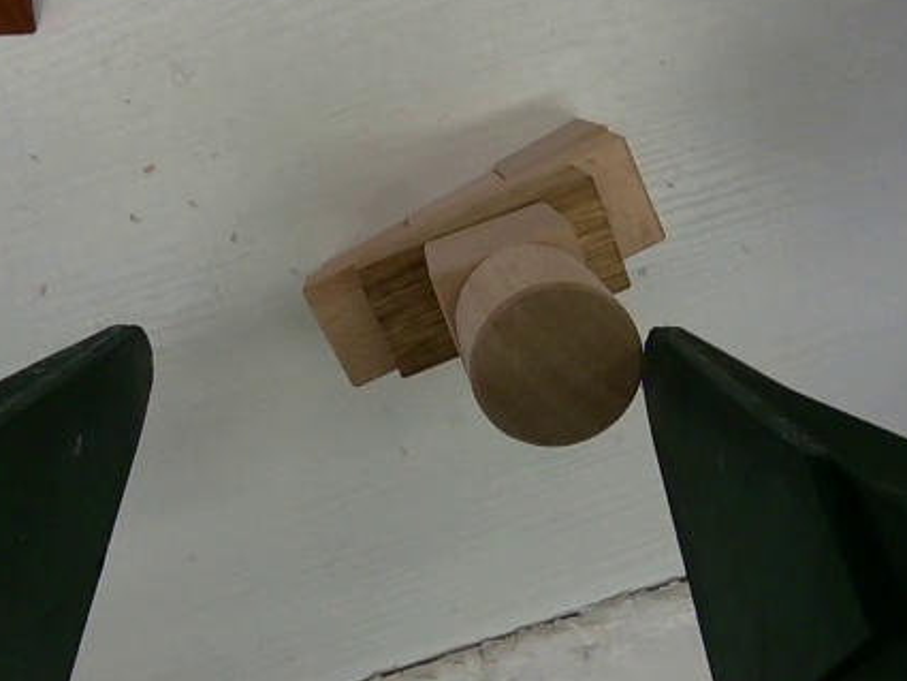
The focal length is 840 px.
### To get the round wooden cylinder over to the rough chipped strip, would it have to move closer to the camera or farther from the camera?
farther

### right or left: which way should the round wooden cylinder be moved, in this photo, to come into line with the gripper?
left

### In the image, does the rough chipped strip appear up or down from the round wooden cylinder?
down

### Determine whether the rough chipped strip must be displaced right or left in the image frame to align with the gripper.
left

